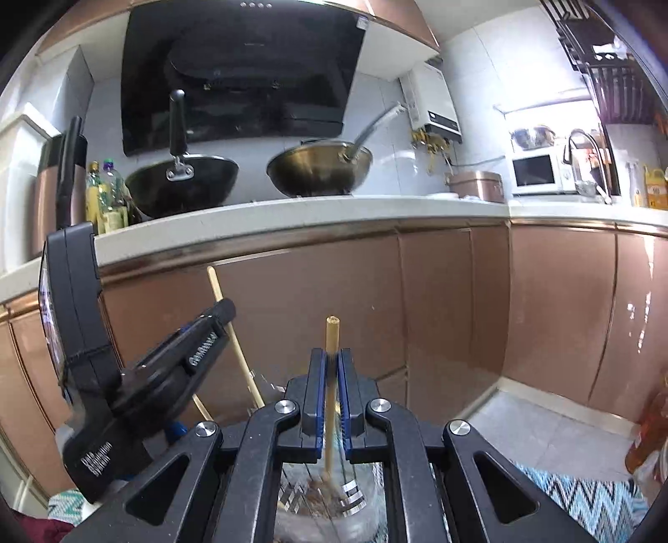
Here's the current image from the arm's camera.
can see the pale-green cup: False
depth at the white countertop at (292, 212): 398 millimeters
